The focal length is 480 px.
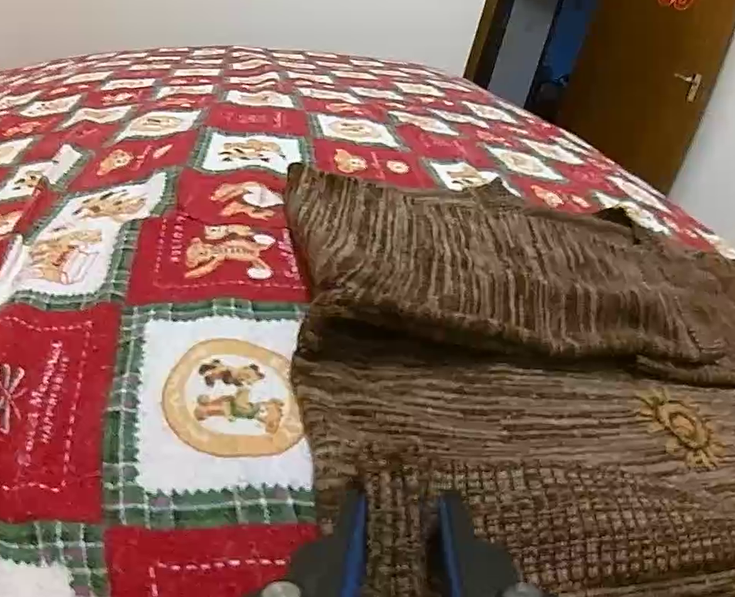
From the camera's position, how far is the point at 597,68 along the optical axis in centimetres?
222.5

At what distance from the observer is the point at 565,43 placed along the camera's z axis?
351.7 cm

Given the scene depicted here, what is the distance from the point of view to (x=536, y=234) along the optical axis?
283 mm

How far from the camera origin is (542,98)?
3.83 meters

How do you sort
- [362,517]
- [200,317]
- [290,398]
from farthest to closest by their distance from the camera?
[200,317] > [290,398] > [362,517]

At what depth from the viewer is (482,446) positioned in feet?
0.47

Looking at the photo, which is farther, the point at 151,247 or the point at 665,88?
the point at 665,88

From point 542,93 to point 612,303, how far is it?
14.203ft

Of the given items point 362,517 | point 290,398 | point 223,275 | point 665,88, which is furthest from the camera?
point 665,88

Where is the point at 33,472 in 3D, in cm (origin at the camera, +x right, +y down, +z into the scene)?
(-9.9, 4.5, 10.6)

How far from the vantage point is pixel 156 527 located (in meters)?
0.10

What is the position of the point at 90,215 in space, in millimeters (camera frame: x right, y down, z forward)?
(-159, -54, 237)

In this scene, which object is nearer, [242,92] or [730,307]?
[730,307]

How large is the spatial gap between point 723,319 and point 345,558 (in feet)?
1.03

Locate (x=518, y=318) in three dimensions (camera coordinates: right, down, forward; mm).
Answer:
(64, 7, 193)

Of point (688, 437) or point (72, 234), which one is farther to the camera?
point (72, 234)

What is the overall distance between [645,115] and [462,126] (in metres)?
2.02

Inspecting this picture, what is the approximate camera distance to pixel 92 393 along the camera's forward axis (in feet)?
0.44

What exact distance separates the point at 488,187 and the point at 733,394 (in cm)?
22.4

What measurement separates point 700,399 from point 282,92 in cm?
53.7

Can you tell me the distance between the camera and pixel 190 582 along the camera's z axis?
0.09 m

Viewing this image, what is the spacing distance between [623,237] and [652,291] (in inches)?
5.09

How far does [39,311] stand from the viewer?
0.535 ft
